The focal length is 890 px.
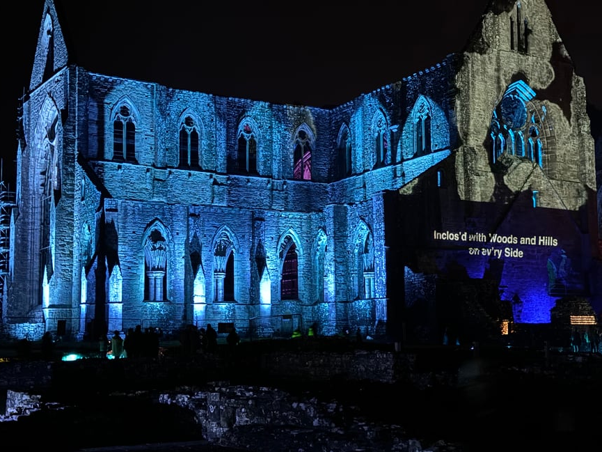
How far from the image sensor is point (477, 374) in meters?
20.1

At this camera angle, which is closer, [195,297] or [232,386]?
[232,386]

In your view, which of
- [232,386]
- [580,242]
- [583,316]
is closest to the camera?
[232,386]

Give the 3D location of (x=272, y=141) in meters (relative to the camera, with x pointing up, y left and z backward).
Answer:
(4.45, 1.51, -47.08)

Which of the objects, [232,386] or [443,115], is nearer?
[232,386]

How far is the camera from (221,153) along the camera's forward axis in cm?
4545

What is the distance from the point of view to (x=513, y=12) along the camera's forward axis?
4362cm

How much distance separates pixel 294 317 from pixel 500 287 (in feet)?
33.7

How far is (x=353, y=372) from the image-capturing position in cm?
2291

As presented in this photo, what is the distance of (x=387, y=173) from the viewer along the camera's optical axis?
44.4 metres

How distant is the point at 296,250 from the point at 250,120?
7.23m

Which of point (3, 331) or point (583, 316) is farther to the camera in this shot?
point (3, 331)

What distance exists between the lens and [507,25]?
43.1 m

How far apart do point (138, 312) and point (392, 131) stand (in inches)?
605

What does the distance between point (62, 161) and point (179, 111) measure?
6499mm

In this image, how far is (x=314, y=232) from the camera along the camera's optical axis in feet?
151

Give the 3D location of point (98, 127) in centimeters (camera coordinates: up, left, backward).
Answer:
(469, 962, -4235)

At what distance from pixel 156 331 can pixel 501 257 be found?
614 inches

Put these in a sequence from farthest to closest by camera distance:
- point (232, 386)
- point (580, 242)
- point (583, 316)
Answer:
point (580, 242) → point (583, 316) → point (232, 386)

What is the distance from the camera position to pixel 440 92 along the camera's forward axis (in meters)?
41.8

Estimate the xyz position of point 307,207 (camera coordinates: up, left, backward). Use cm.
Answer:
(97, -37, -4765)

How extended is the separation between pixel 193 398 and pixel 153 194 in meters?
26.0

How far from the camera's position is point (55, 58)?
44.8 m
